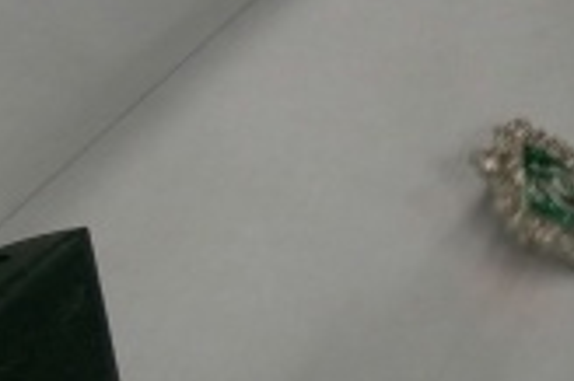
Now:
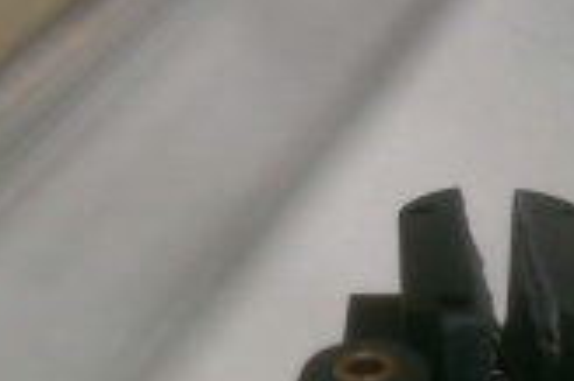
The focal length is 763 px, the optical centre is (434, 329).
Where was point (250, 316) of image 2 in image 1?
[279, 40]
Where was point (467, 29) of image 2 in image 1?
out of view
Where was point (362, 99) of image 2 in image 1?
out of view
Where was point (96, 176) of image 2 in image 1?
out of view
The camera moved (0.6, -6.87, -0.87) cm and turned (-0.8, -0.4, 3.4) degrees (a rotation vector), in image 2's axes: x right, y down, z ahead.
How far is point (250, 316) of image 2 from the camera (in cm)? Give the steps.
Match in image 1: (279, 40)
Lens distortion: small
Corrected for the turn = (279, 40) rotated by (0.8, 0.4, -3.4) degrees = (266, 38)
Shift in y = 38 − 316 = -278 px
Pixels from centre = 38 − 329 = -291 px
Depth = (focal length × move down − pixels from centre × move ahead) ÷ shift = (763 × (-6.87) − (-291) × (-0.87)) ÷ (-278) = (-5241.81 − 253.17) ÷ (-278) = -5494.98 ÷ (-278) = 19.8 cm
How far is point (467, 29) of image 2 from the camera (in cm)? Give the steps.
Match in image 1: out of view, so can't triangulate
Depth ≈ 24.7 cm
